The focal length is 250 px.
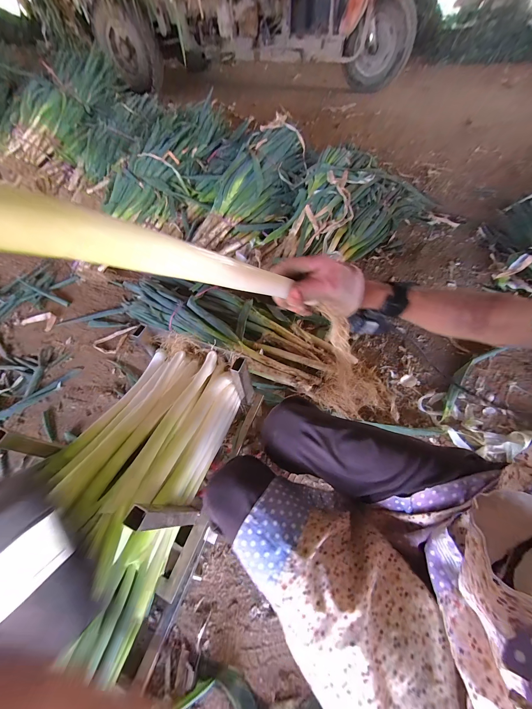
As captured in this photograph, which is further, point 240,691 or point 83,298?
point 83,298

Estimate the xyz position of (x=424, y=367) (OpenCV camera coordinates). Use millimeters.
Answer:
(575, 45, 909)

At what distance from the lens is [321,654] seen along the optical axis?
25.0 centimetres

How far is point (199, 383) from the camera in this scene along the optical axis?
54.1 cm

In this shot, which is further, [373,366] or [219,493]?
[373,366]

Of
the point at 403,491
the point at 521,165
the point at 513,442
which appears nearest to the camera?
the point at 403,491

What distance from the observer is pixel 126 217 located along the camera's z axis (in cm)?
126.5

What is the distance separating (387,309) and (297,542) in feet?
1.046

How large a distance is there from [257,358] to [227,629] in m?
0.679

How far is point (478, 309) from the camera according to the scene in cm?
34.4

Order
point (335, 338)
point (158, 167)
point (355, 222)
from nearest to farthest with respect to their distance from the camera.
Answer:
point (335, 338), point (355, 222), point (158, 167)

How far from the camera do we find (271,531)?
0.286m

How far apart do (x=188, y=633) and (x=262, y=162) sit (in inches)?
69.46

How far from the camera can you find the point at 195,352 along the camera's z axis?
58.4cm

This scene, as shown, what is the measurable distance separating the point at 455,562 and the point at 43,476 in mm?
613

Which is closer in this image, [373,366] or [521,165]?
[373,366]

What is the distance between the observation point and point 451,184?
163.7cm

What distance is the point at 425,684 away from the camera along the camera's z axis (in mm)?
245

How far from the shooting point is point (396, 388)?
86.1cm

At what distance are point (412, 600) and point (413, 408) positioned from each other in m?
0.631

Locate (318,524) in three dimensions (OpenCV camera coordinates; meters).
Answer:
(0.063, 0.206, 0.304)

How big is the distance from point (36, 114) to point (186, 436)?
7.691 feet

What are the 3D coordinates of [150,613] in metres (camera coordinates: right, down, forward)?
(-0.277, 0.621, 0.600)
